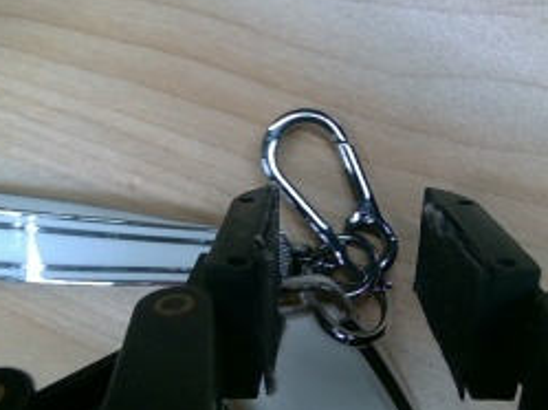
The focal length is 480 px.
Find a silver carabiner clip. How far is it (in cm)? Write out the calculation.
Position in the image: (366, 221)
Edges: (278, 119), (392, 262)
Apparent size = √((392 - 278)² + (262 - 119)²) = 183 px
True size ≈ 4.6 cm
Depth = focal length × true size / apparent size = 480 × 4.6 / 183 = 12.1 cm
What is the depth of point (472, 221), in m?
0.083
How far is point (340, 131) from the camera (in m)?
0.119
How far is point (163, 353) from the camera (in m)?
0.060
